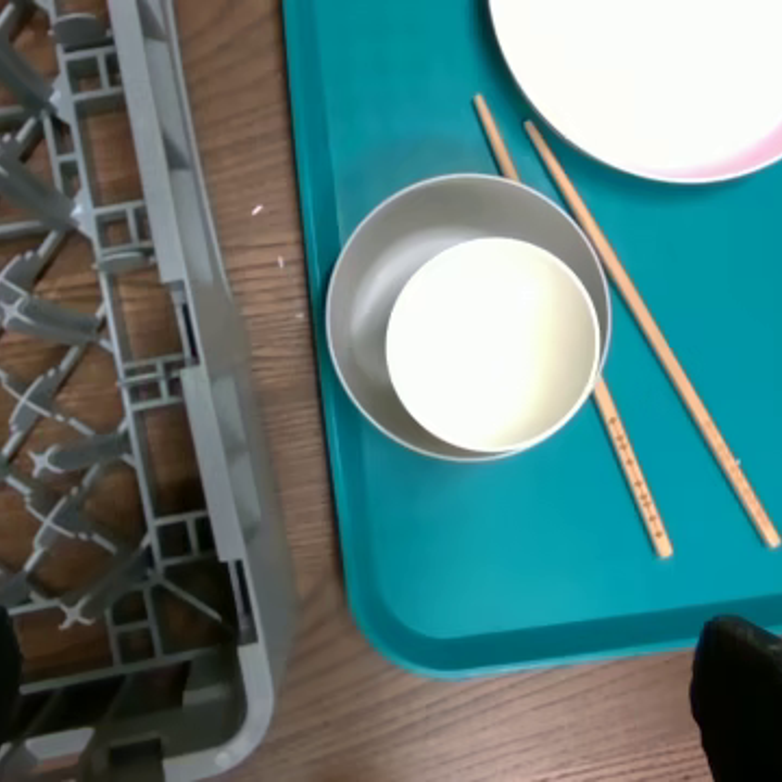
Which sits closer to the camera, the chopstick located at [609, 411] or the white dish located at [494, 337], in this frame? Answer in JSON.
Answer:
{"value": "white dish"}
open gripper how much for the white dish located at [494, 337] (centimetres)? Roughly is fine. Answer in JSON.
Answer:
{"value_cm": 8}
Next, the distance between the teal tray located at [509, 576] and the white dish located at [494, 337]. Give it in centimetres. Roughly is fine. Answer in JSON.
Answer:
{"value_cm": 14}
